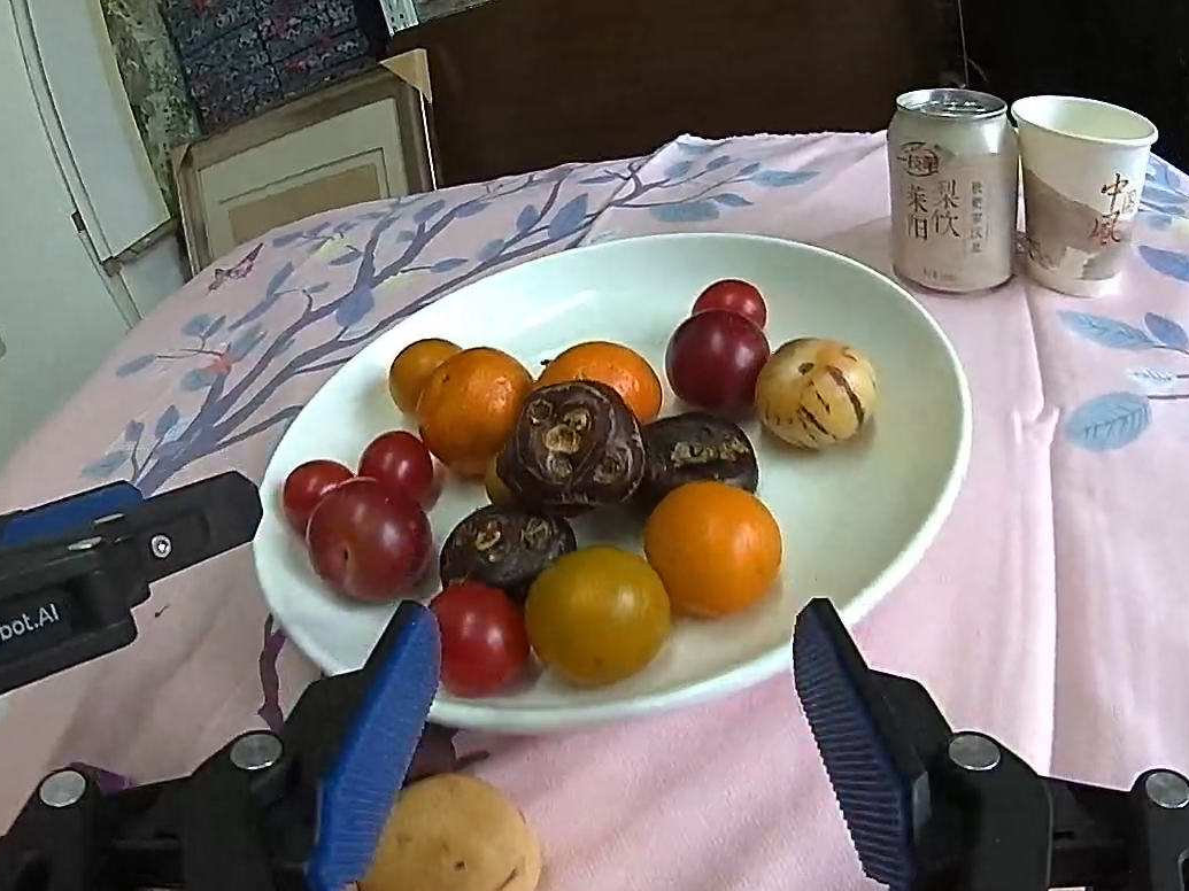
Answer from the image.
> If the beige fruit located at (455,858) and the paper cup were slid sideways until both sat on one line of sight from the camera, which would block the view of the other, the paper cup or the beige fruit located at (455,858)?
(A) the paper cup
(B) the beige fruit
B
> To put a marker next to the dark brown fruit located at (572,447) on the side nearest the paper cup, should it go on the right or left of the dark brown fruit located at (572,447) in the photo?
(A) right
(B) left
A
> If a sensor reports each object's distance from the lens in meters, which reading would be lower, the beige fruit located at (455,858) or the paper cup?
(A) the beige fruit
(B) the paper cup
A
> If the paper cup were shoved straight away from the beige fruit located at (455,858), which way would it slide in the camera's view, left or right?
(A) left
(B) right
B
